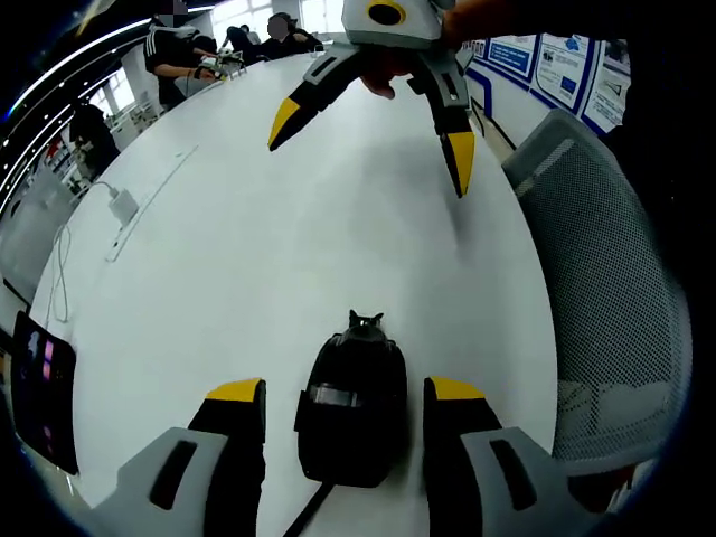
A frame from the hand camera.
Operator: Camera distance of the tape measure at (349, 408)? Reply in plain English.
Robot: The tape measure at (349, 408) is at a depth of 8.5 centimetres.
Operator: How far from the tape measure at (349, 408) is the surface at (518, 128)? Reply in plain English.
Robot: In the real scene, the surface at (518, 128) and the tape measure at (349, 408) are separated by 295.7 centimetres, point to point.
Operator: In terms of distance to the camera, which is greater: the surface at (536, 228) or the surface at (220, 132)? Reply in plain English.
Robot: Between the surface at (220, 132) and the surface at (536, 228), the one that lies farther from the camera is the surface at (220, 132).
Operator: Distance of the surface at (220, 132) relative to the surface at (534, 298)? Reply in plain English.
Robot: distance from the surface at (534, 298) to the surface at (220, 132) is roughly 62.4 centimetres
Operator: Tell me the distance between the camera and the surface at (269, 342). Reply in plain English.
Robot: The depth of the surface at (269, 342) is 18.0 centimetres.
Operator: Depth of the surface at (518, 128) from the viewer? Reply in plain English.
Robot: The distance between the camera and the surface at (518, 128) comes out to 174.7 centimetres.
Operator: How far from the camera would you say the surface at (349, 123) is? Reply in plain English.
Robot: The camera is separated from the surface at (349, 123) by 36.6 centimetres.
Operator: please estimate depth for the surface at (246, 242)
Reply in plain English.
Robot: From the lens, the surface at (246, 242) is about 23.3 centimetres away.
